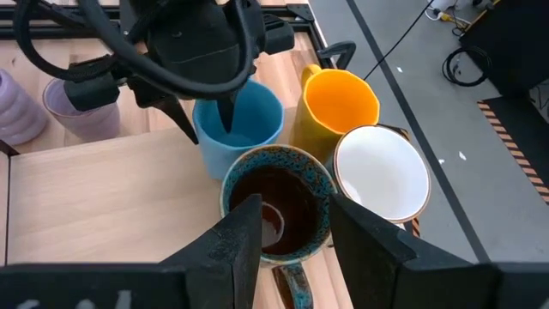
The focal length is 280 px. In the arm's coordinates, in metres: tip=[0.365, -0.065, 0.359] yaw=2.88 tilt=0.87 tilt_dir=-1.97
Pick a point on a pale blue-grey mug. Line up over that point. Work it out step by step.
Pale blue-grey mug: at (258, 118)
Spot straight below the gripper: (245, 270)
Offset right in the image ≈ 0.001 m
Offset up in the image ≈ 0.156 m
Image right, in the arm's axes = (cos(yaw), sin(yaw)) = (cos(2.88), sin(2.88)) = (-0.966, 0.259)
Image up, in the arm's axes = (-sin(yaw), cos(yaw)) = (-0.259, -0.966)
Move = offset right × image right + offset up × image up = 0.001 × (-0.966, 0.259) + 0.156 × (-0.259, -0.966) = (-0.041, -0.150) m
Target = tip + move = (0.365, -0.065) + (-0.041, -0.150) = (0.324, -0.215) m
Length of the move = √((-0.041)² + (-0.150)²) = 0.156 m
Lined up already (within 0.02 m)? 0.156 ≥ 0.02, so no
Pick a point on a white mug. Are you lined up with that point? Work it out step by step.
White mug: at (376, 163)
Spot straight below the gripper: (245, 270)
Offset right in the image ≈ 0.105 m
Offset up in the image ≈ 0.081 m
Image right, in the arm's axes = (cos(yaw), sin(yaw)) = (cos(2.88), sin(2.88)) = (-0.966, 0.259)
Image up, in the arm's axes = (-sin(yaw), cos(yaw)) = (-0.259, -0.966)
Move = offset right × image right + offset up × image up = 0.105 × (-0.966, 0.259) + 0.081 × (-0.259, -0.966) = (-0.122, -0.051) m
Target = tip + move = (0.365, -0.065) + (-0.122, -0.051) = (0.243, -0.116) m
Length of the move = √((-0.122)² + (-0.051)²) = 0.132 m
Lined up (within 0.02 m)? 0.132 ≥ 0.02, so no
